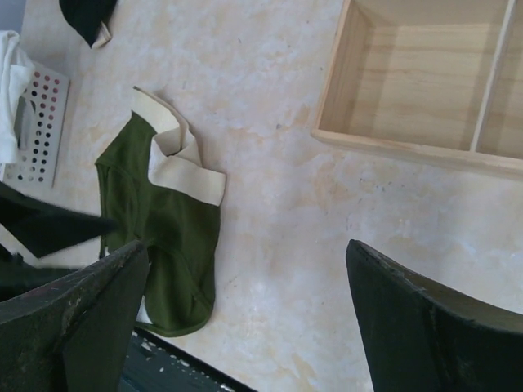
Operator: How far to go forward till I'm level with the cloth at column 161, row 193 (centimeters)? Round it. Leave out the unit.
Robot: 19
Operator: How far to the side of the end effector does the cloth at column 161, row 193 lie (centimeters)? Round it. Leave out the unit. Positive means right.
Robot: -11
